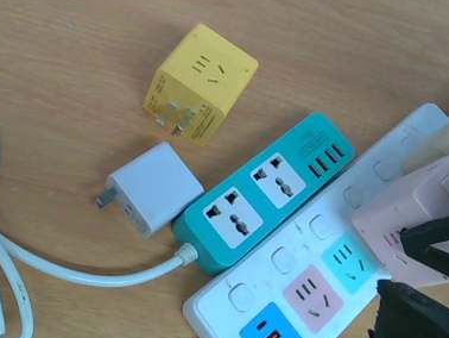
If this image were a map with north pointing up, which of the yellow cube adapter @ (200, 83) or the white charger block @ (153, 189) would lie further north?
A. the yellow cube adapter
B. the white charger block
A
Would a gripper entering from the right border of the photo reach the white charger block @ (153, 189) sooner than one entering from the left border?
A. yes
B. no
B
